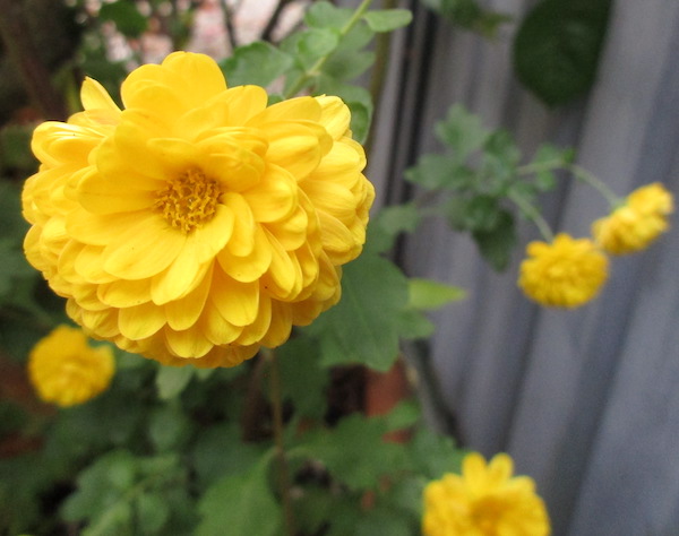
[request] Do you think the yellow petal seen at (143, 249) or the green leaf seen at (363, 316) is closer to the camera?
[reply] the yellow petal
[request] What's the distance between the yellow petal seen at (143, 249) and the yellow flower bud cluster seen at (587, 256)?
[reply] 14.7 centimetres
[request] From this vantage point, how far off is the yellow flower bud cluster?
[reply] 25.6 centimetres
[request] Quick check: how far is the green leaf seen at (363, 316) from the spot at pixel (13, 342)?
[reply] 18.1 centimetres
